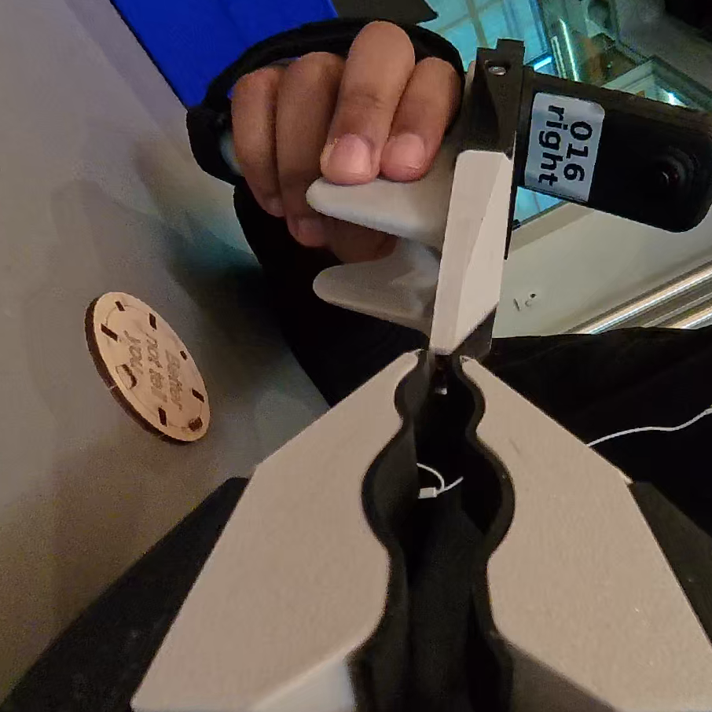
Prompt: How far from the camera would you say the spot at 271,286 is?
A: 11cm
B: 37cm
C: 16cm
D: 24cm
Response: B

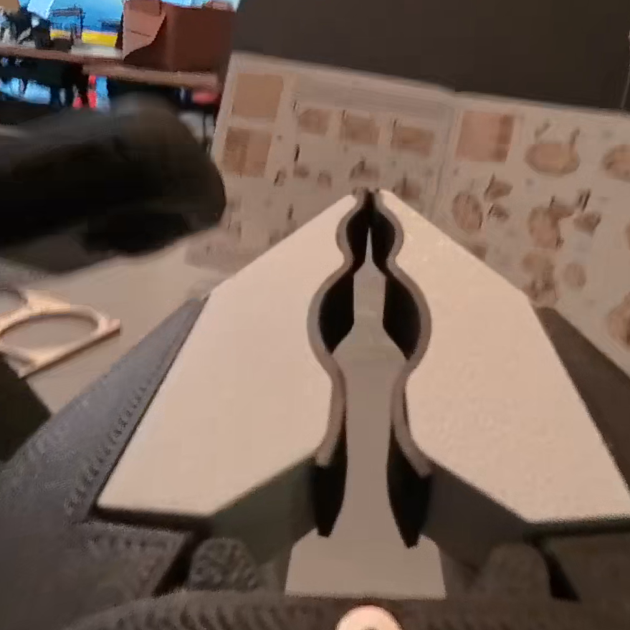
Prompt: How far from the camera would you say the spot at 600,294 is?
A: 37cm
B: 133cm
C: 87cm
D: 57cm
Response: A

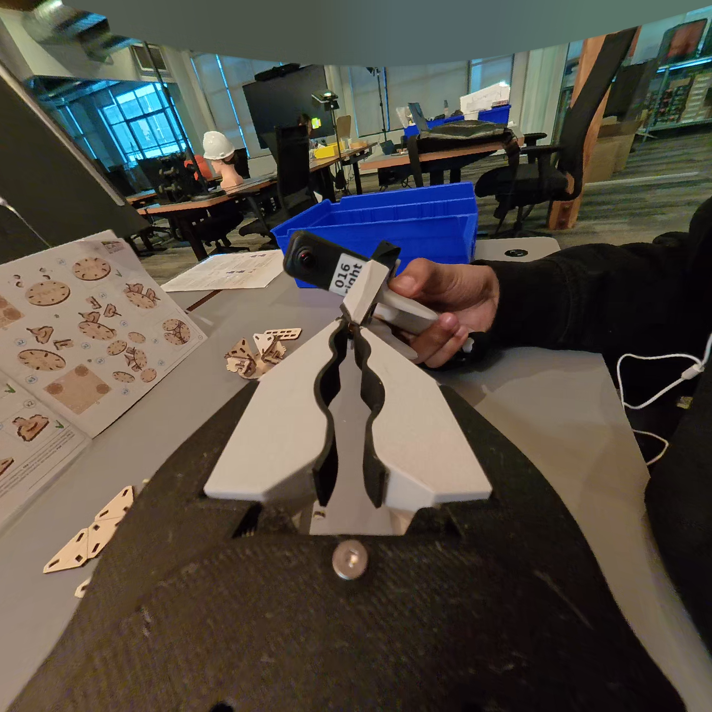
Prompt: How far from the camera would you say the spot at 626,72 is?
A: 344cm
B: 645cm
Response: A

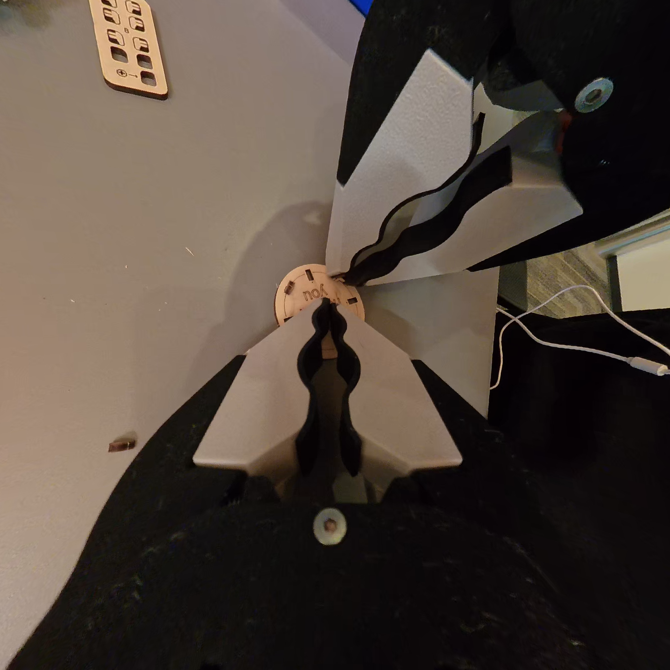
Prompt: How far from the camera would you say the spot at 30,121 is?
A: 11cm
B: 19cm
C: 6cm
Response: A

